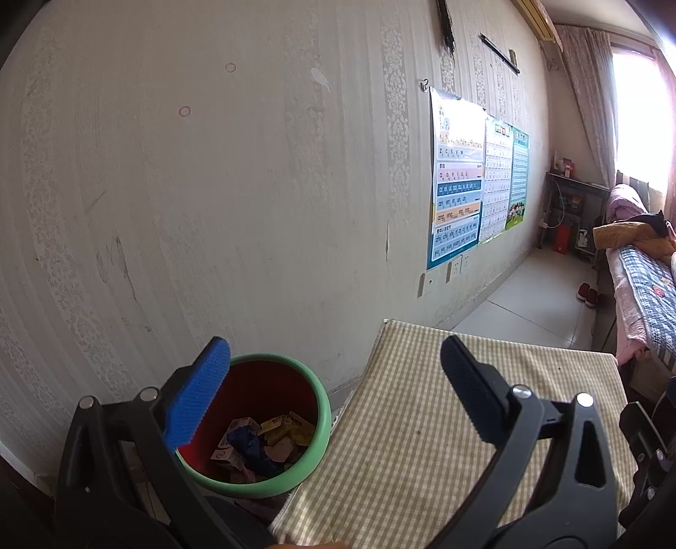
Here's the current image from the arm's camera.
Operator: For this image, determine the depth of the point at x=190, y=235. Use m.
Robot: 0.393 m
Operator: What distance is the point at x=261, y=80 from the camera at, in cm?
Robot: 36.2 cm
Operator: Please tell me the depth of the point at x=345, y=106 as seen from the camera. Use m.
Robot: 0.472 m
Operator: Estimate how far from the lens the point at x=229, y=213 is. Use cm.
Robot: 42.2 cm
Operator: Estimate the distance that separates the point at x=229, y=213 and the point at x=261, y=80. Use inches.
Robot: 9.8 in
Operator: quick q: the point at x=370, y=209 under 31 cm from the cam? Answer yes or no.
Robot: No
